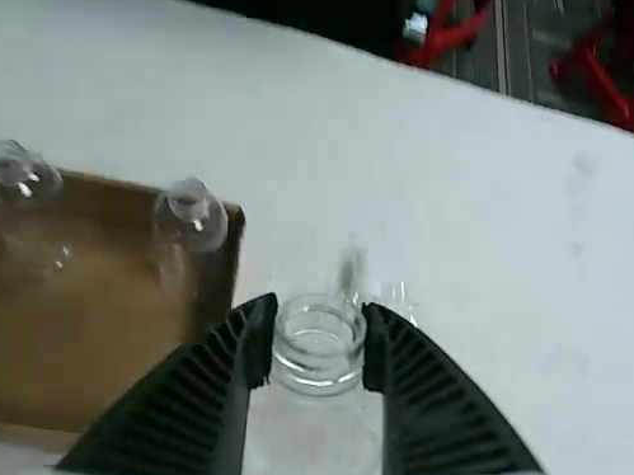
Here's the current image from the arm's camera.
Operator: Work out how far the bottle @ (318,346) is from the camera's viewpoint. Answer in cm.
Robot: Looks like 13.7 cm.
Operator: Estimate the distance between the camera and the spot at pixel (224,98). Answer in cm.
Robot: It's 47.4 cm away.
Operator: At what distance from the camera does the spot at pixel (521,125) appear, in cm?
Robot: 52.7 cm from the camera.
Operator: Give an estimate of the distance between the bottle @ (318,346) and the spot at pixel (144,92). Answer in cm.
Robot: Just about 37.8 cm.
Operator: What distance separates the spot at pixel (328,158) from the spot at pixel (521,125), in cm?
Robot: Looks like 19.3 cm.
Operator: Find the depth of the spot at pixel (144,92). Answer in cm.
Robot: Looks like 45.9 cm.
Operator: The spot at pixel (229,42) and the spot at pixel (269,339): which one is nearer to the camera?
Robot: The spot at pixel (269,339) sits closer.
